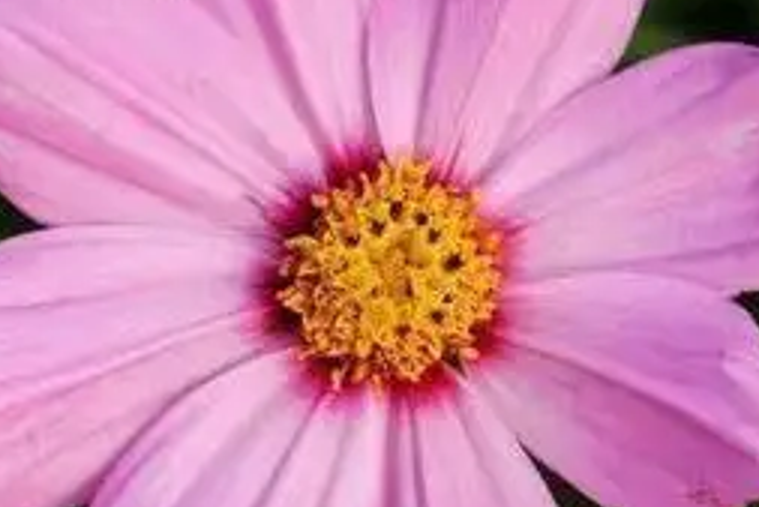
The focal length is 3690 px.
### Jaw opening for the flower disc floret? Tell me briefly.
About 0.015 meters.

### depth from camera for the pink flower at pixel 361,277
Tell me briefly.
Close to 0.249 meters.

### Tell me how far it is between the pink flower at pixel 361,277 and the flower disc floret at pixel 391,277. Tell me briefly.
Around 0.002 meters.

